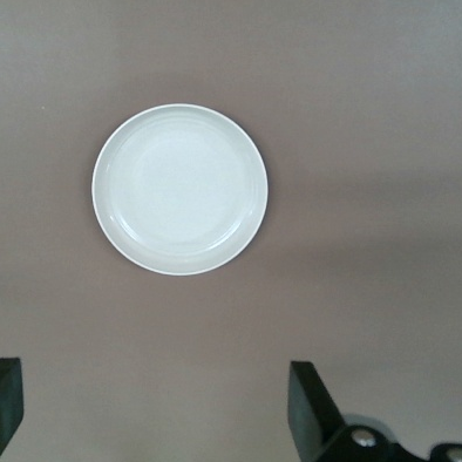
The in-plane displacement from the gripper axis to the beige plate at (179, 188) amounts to 0.1 in to the right and 1.5 in up.
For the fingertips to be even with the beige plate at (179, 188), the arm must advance 14.9 in.
